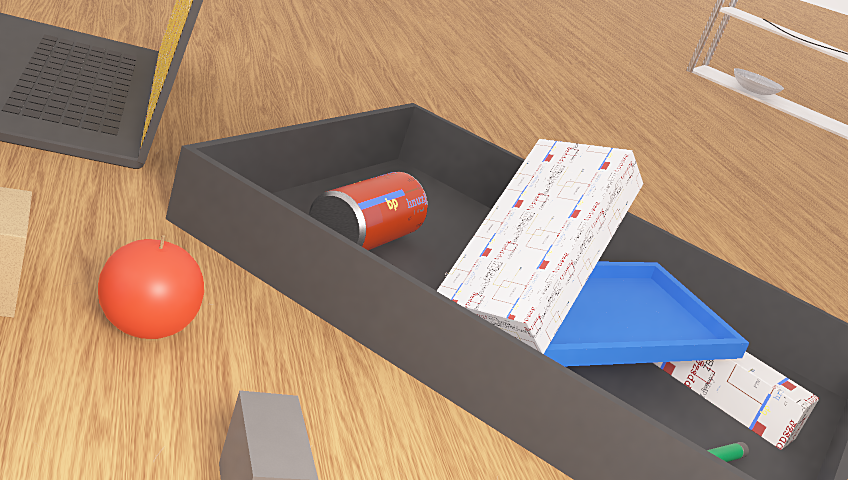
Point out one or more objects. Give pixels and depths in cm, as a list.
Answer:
- laptop [87, 88]: 106.9 cm

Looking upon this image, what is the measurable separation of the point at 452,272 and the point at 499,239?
0.049 meters

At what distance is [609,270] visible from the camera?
94.5 centimetres

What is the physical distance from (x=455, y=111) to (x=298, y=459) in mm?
988

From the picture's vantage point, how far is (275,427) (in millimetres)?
573

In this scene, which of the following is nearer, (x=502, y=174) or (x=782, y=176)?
(x=502, y=174)

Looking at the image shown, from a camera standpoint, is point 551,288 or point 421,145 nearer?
point 551,288

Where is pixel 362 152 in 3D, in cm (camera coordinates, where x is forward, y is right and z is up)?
(112.1, -7.2, 10.2)

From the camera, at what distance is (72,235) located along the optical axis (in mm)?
808

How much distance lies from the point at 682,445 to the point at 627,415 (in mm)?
43

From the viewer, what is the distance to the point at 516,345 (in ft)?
2.372

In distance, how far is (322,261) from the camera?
2.627 ft

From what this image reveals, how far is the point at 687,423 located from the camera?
0.845 meters

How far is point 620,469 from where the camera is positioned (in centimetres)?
70.1

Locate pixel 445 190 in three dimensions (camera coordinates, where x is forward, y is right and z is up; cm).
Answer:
(116.1, 2.6, 6.0)

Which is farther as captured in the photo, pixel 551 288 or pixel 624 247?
pixel 624 247

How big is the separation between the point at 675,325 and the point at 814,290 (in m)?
0.471

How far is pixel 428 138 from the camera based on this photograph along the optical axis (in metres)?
1.178
